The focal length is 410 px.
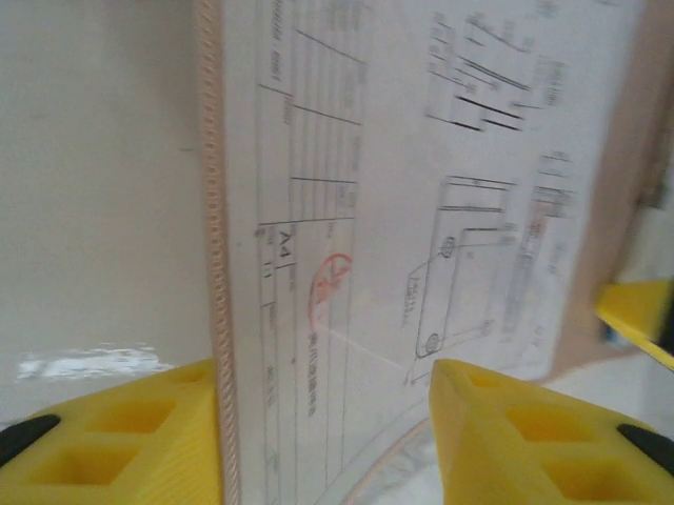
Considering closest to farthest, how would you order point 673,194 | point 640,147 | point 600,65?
point 600,65 → point 640,147 → point 673,194

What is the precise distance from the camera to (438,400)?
0.09 meters

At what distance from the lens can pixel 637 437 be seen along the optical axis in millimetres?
60

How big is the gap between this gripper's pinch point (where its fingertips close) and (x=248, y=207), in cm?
5.2

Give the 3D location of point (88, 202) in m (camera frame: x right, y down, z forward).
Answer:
(-0.064, -0.013, 0.106)

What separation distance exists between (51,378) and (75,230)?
0.04 metres

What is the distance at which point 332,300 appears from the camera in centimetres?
14.1

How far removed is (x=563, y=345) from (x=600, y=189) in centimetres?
9.1

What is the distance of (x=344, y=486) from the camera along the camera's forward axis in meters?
0.18

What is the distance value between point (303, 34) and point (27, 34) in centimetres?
6.5

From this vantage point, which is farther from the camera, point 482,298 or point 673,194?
point 673,194

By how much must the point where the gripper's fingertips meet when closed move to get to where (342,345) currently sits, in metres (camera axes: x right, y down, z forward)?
(0.002, 0.005, 0.054)

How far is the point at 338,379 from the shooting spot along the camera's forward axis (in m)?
0.15

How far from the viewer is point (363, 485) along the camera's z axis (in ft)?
0.61

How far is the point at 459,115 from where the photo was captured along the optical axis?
0.15 metres

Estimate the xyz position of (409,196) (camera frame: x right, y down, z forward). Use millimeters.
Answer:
(27, -20, 150)

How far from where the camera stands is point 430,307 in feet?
0.57

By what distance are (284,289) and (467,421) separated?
0.228 feet

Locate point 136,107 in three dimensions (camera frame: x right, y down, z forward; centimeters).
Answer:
(-5.1, -3.7, 10.5)

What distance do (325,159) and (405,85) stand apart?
0.04 metres

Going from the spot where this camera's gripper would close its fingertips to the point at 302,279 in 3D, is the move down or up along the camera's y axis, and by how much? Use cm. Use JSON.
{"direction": "up", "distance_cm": 2.1}

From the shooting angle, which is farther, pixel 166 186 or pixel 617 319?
pixel 617 319

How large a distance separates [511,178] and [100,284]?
159 millimetres

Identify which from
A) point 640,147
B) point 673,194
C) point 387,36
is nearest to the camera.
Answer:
point 387,36

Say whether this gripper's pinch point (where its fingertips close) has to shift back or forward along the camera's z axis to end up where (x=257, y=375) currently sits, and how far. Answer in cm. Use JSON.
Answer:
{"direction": "forward", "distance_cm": 3.0}

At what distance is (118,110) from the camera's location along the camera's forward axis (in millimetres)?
104

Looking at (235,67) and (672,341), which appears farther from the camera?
(672,341)
